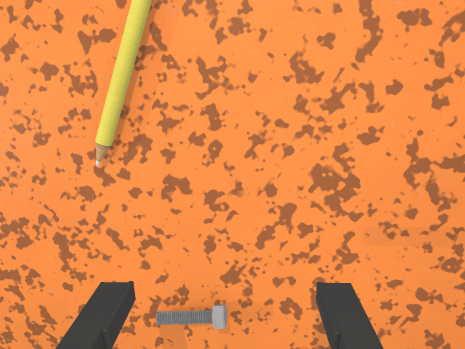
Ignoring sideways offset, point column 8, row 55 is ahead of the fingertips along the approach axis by 0.06 metres.
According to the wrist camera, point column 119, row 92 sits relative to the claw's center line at 0.08 metres up.
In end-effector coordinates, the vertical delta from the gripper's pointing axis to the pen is 0.09 metres up.
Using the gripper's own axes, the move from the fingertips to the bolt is 0.02 metres left, 0.05 metres down and 0.04 metres forward.
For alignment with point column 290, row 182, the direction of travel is right.
